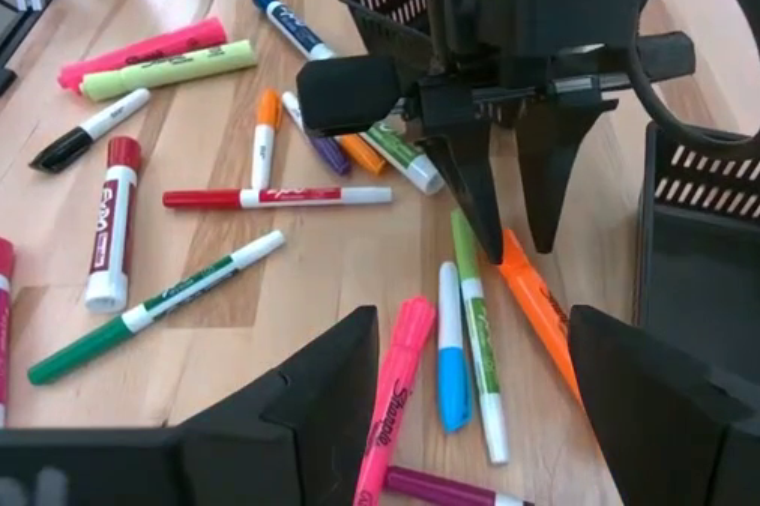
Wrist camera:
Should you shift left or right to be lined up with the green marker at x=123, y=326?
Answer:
Left, judging by the image.
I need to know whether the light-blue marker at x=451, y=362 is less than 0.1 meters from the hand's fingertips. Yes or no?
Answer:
no
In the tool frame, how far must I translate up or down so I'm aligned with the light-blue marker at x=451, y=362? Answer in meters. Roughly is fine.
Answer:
It's 0.08 meters down in the gripper's frame.
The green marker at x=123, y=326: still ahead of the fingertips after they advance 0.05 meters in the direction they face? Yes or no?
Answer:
yes
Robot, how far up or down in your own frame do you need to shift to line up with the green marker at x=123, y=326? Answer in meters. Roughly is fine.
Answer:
0.07 meters down.
